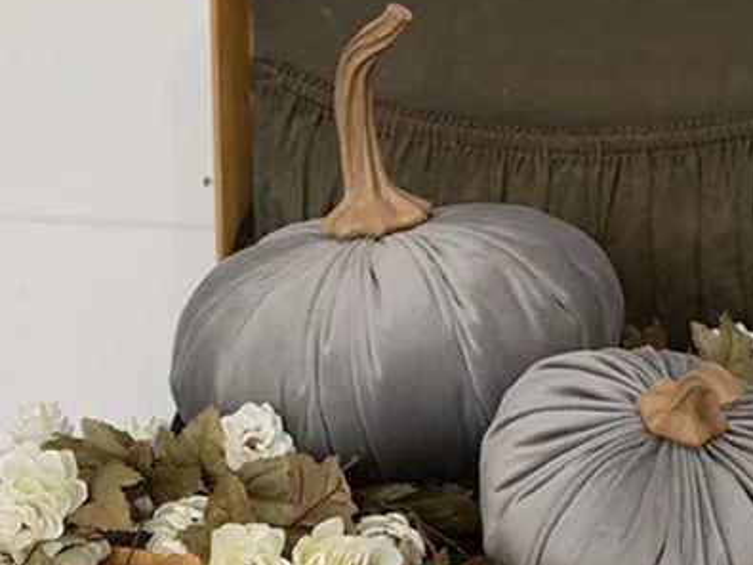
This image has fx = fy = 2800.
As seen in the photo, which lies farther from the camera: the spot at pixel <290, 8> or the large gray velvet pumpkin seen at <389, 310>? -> spot at pixel <290, 8>
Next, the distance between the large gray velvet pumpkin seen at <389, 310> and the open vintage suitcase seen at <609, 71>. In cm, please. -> 30.3
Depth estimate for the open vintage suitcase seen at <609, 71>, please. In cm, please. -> 185.9
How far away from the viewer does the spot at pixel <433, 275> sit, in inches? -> 64.9
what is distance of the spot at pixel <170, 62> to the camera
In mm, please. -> 2052
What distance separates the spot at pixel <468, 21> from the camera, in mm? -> 1890
